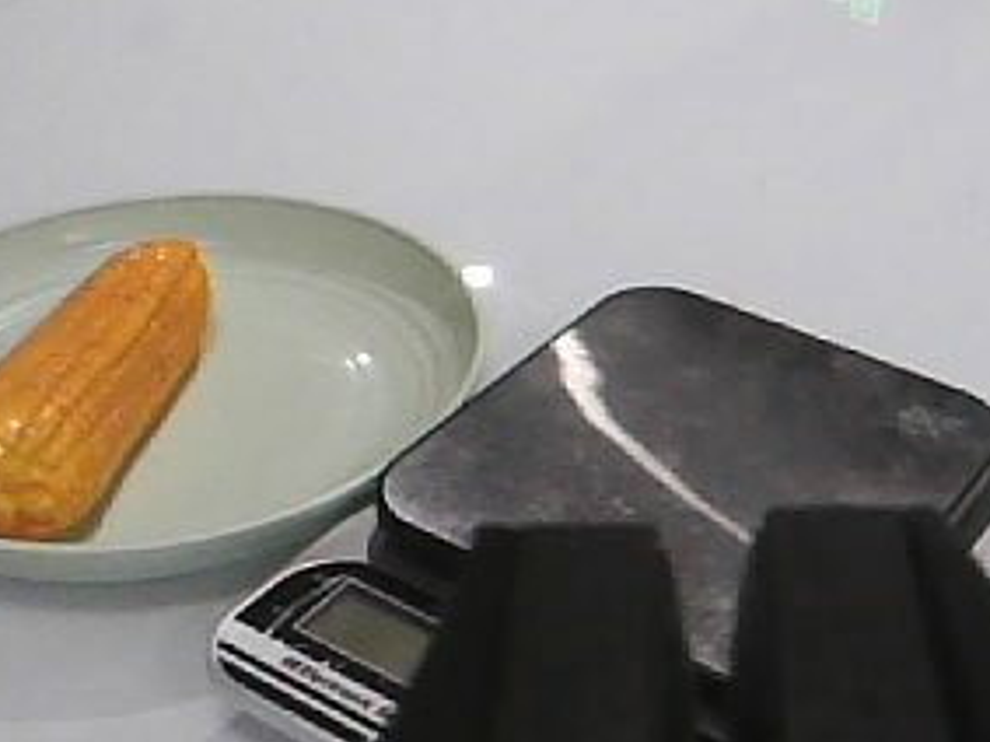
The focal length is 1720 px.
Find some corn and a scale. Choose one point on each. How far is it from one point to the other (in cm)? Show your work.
Corn: pixel (57, 421), depth ≈ 46.6 cm
Scale: pixel (687, 414), depth ≈ 48.9 cm
Gap in the image plane ≈ 17.0 cm
Depth gap = 48.9 - 46.6 = 2.3 cm
Distance = √(gap in the image plane² + depth gap²) = √(17.0² + 2.3²) = 17.2 cm
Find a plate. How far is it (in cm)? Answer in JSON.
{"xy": [344, 327], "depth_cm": 57.7}
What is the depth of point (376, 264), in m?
0.594
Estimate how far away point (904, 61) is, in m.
0.828
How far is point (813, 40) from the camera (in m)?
0.846
